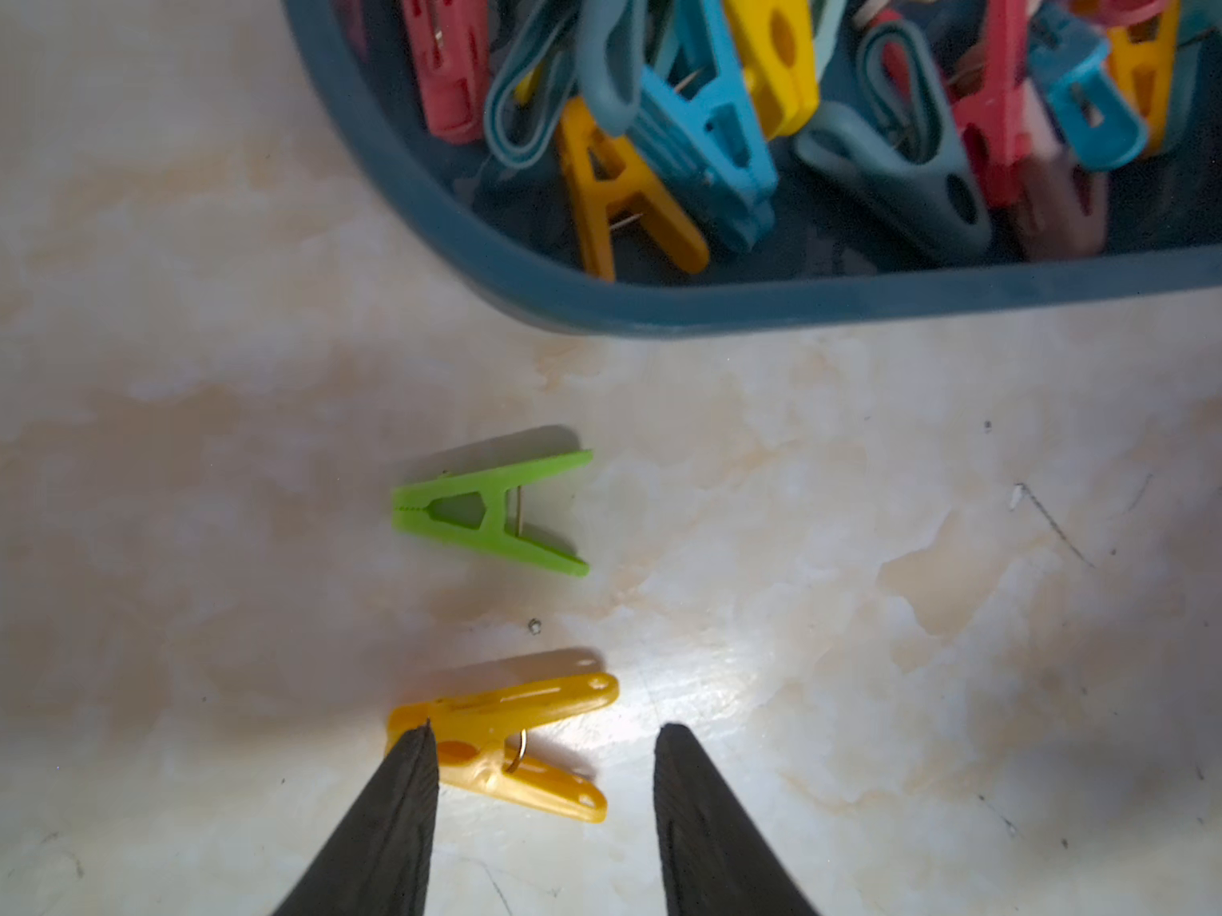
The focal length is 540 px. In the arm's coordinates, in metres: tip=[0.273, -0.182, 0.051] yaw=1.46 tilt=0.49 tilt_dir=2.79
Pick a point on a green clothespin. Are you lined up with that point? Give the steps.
Green clothespin: pixel (492, 484)
Where the gripper would land: (515, 682)
Gap right in the image: about -0.006 m
Gap up in the image: about 0.046 m
Image right, in the arm's axes = (cos(yaw), sin(yaw)) = (cos(1.46), sin(1.46)) = (0.111, 0.994)
Image up, in the arm's axes = (-sin(yaw), cos(yaw)) = (-0.994, 0.111)
Move = gap right * image right + gap up * image up = -0.006 * (0.111, 0.994) + 0.046 * (-0.994, 0.111) = (-0.046, -0.001) m
New position = tip + move = (0.273, -0.182) + (-0.046, -0.001) = (0.227, -0.183) m
Distance to move = sqrt((-0.046)^2 + (-0.001)^2) = 0.046 m
Lined up (within 0.02 m)? 0.046 >= 0.02, so no
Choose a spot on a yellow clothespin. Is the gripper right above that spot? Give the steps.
Yellow clothespin: pixel (624, 188)
Where the gripper would land: (515, 682)
Gap right in the image: about 0.024 m
Gap up in the image: about 0.110 m
Image right, in the arm's axes = (cos(yaw), sin(yaw)) = (cos(1.46), sin(1.46)) = (0.111, 0.994)
Image up, in the arm's axes = (-sin(yaw), cos(yaw)) = (-0.994, 0.111)
Move = gap right * image right + gap up * image up = 0.024 * (0.111, 0.994) + 0.110 * (-0.994, 0.111) = (-0.107, 0.036) m
New position = tip + move = (0.273, -0.182) + (-0.107, 0.036) = (0.166, -0.146) m
Distance to move = sqrt((-0.107)^2 + 0.036^2) = 0.113 m
Lined up (within 0.02 m)? 0.113 >= 0.02, so no
